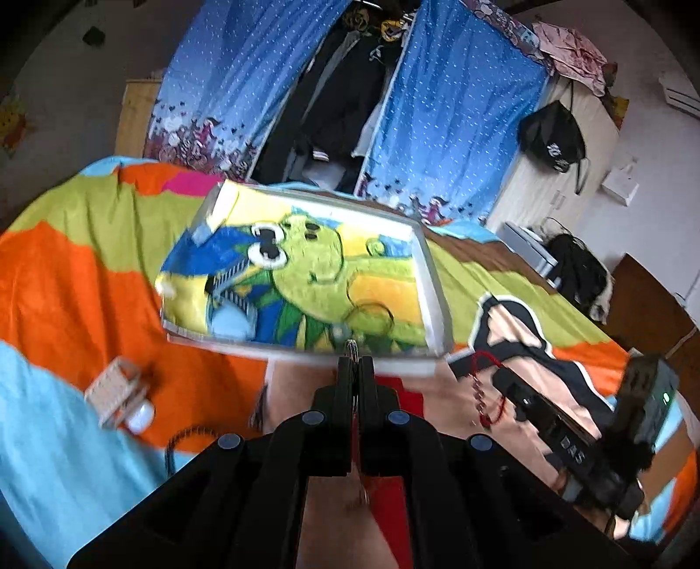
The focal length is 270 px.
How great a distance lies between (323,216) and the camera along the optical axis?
1.401ft

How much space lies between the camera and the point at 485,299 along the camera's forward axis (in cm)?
48.3

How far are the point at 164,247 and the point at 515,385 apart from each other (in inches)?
17.40

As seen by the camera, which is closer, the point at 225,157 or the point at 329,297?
the point at 329,297

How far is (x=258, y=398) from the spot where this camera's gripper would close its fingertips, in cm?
16.7

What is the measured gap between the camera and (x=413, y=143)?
977mm

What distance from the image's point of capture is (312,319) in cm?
32.1

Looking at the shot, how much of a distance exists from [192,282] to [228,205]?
13.7cm

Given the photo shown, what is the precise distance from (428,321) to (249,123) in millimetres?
998

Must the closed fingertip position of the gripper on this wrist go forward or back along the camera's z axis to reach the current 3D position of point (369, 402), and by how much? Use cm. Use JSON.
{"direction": "back", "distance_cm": 4.3}

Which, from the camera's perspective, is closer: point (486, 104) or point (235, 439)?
point (235, 439)

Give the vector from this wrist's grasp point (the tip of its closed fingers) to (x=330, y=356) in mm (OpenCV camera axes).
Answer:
(-23, 32, 162)

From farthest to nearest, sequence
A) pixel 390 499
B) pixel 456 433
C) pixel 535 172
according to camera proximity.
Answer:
pixel 535 172, pixel 456 433, pixel 390 499

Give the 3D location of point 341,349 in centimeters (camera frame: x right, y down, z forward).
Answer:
(-1.1, 6.1, 30.0)

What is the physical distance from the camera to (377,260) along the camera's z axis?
0.417 m

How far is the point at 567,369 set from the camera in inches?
17.39

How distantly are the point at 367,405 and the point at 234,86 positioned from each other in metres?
1.189

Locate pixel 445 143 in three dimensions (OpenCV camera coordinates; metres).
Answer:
(0.403, -0.650, 0.969)

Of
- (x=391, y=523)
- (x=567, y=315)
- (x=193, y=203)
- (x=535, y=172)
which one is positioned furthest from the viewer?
(x=535, y=172)

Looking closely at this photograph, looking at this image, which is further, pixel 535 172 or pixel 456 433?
pixel 535 172

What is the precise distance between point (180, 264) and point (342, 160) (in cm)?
108.4

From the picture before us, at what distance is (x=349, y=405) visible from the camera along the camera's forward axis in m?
0.086

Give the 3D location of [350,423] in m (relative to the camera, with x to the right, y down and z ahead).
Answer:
(0.000, 0.040, 0.076)

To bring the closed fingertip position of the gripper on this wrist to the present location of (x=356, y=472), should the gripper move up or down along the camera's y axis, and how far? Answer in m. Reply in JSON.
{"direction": "down", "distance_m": 0.128}

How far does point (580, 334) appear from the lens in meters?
0.538

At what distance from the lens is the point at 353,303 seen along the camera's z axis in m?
0.356

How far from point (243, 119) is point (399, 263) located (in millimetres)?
915
